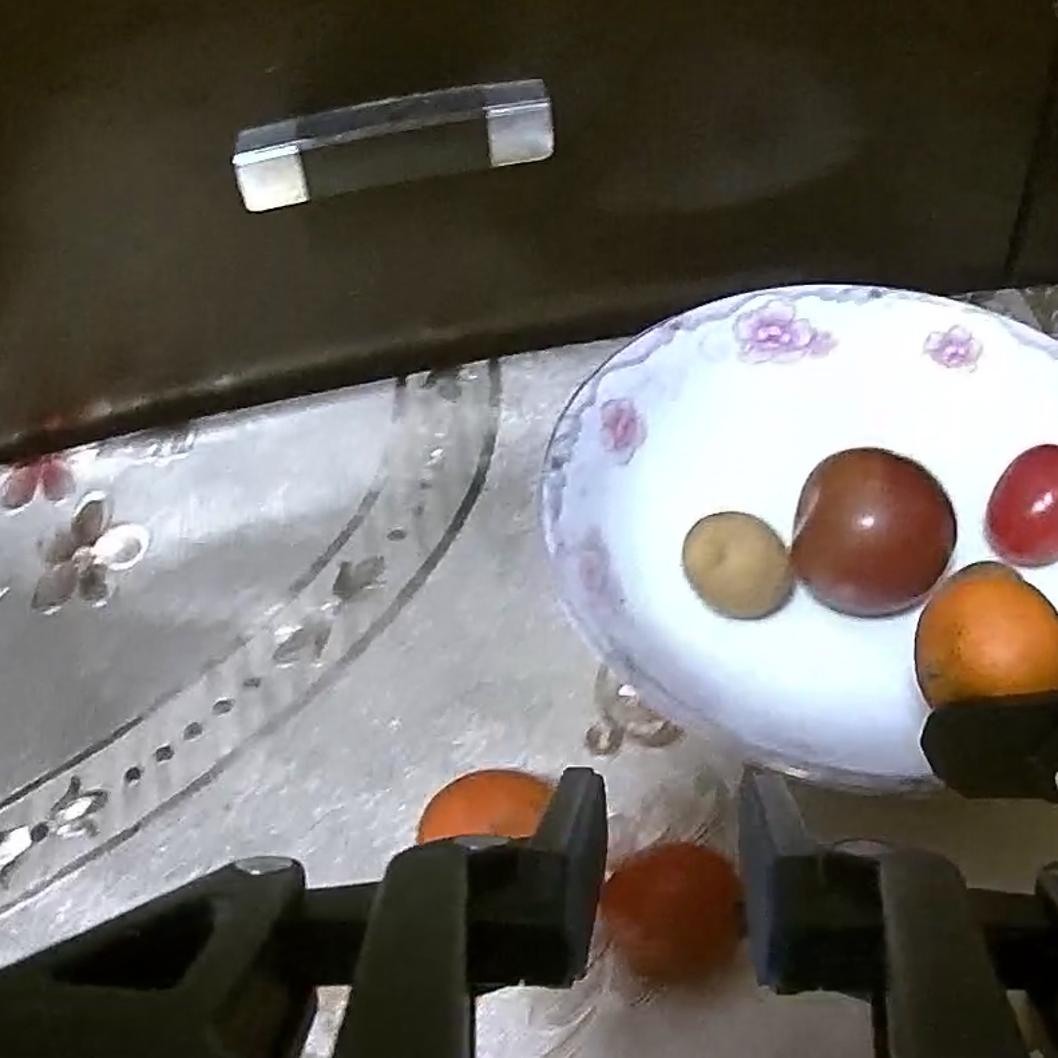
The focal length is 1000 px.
(1) After rotating this photo by 180 degrees, is the dark tomato at [874, 514] to the left or right of the small red tomato at [1045, 502]?
Options: left | right
Solution: right
(2) To get the dark tomato at [874, 514] out of the picture by the longest sideways route, do I slide it right or left?
Options: left | right
Solution: left
(3) Which thirds line would the small red tomato at [1045, 502] have to cross the centre of the frame to reach: left or right?
Options: right | left
Solution: left
